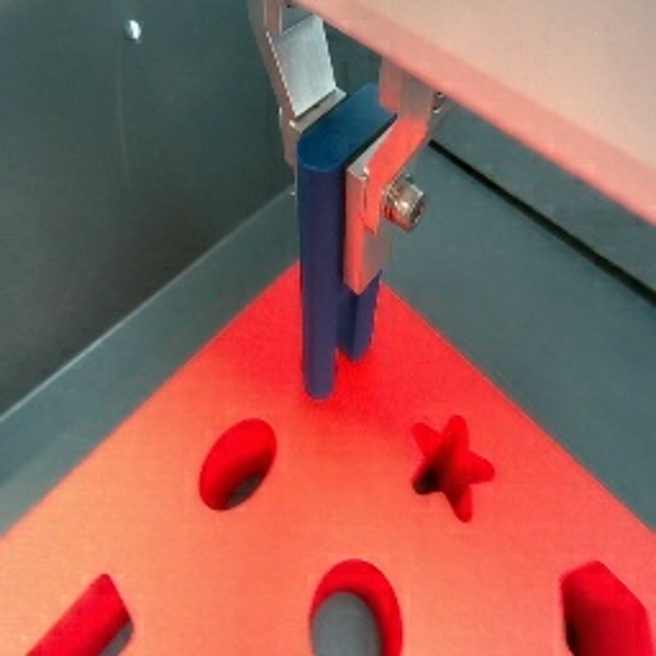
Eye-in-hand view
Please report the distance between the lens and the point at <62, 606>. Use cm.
14.8
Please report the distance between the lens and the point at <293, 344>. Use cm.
20.6
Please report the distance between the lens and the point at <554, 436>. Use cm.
24.1
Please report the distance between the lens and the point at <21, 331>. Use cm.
23.0
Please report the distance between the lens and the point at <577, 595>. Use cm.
17.5
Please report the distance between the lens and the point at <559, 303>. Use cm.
29.0
